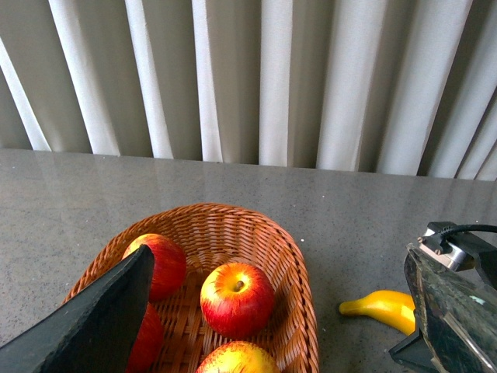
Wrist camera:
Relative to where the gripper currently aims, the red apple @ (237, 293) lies 1 in to the left and 6 in down.
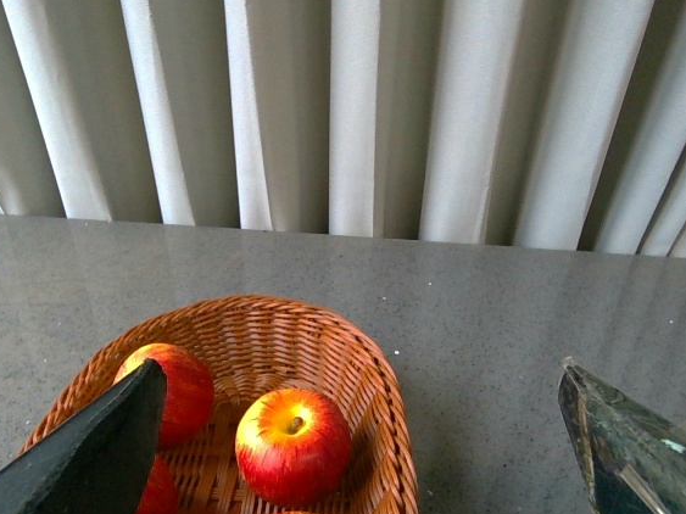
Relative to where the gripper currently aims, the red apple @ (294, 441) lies 1 in to the left and 6 in down.
